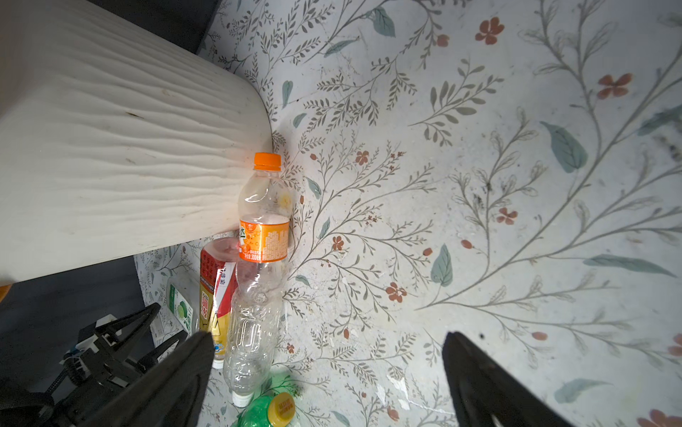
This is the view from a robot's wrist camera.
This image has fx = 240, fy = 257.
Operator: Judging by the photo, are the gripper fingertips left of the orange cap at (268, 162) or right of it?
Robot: right
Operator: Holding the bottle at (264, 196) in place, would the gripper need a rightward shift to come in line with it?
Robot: no
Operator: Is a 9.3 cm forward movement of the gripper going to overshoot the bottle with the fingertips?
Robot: no
